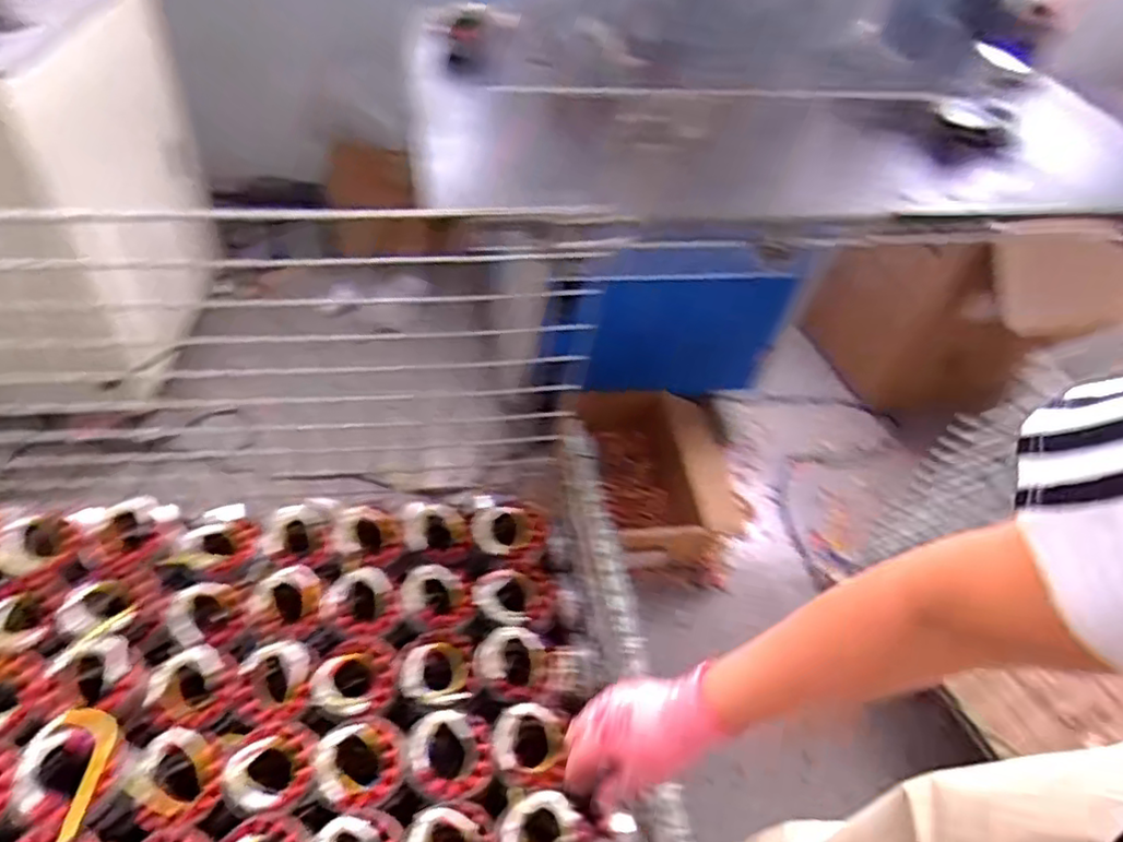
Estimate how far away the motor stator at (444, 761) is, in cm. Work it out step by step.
Edge pixels: (450, 709), (450, 801)
Real size: about 9.8 cm
Size in pixels = 801 - 709 = 92 px
Focal length: about 700 px
Depth = focal length * real size / size in pixels = 700 * 9.8 / 92 = 74.6 cm
